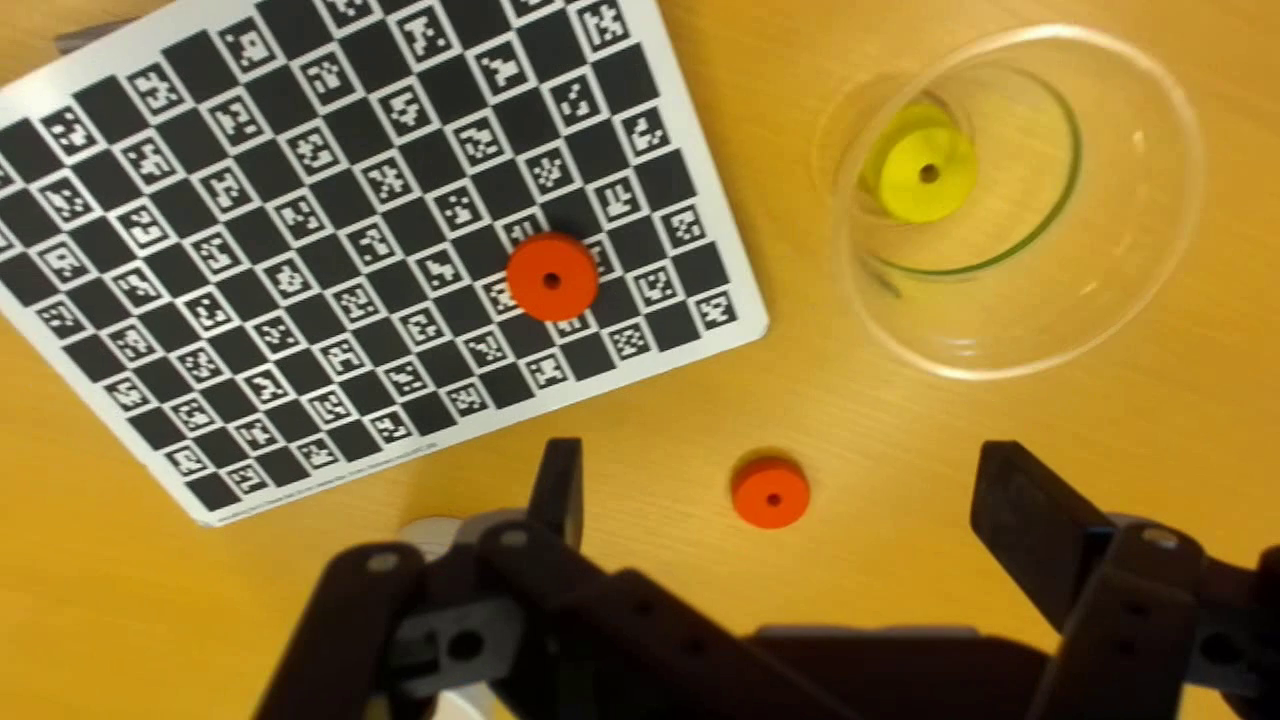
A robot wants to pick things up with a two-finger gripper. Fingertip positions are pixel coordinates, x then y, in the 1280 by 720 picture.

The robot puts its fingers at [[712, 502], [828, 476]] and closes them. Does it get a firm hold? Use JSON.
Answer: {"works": true}

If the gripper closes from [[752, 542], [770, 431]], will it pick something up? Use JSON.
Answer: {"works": true}

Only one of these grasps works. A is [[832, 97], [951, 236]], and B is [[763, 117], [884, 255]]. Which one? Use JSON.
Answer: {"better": "A", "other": "slips"}

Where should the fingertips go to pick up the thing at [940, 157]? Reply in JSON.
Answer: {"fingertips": [[861, 228], [958, 81]]}

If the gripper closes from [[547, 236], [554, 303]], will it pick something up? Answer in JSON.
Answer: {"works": false, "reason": "too_narrow"}

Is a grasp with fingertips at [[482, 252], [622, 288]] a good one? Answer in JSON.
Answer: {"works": true}

